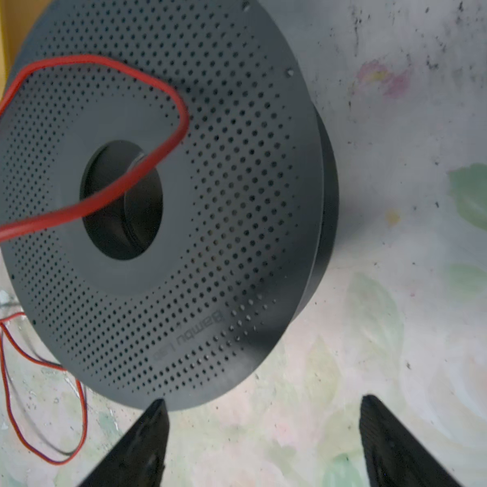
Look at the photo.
Looking at the gripper, is the grey perforated spool at (161, 322) off to its left or its right?
Options: right | left
=> left
The grey perforated spool at (161, 322): how far in front of the fingers, along the direction the hand points?
Options: 1.0 centimeters | 8.5 centimeters | 4.2 centimeters | 2.1 centimeters
=> 4.2 centimeters
how far is the grey perforated spool at (161, 322) off the gripper line vertically in the hand cam
=> Up by 0.2 centimeters.
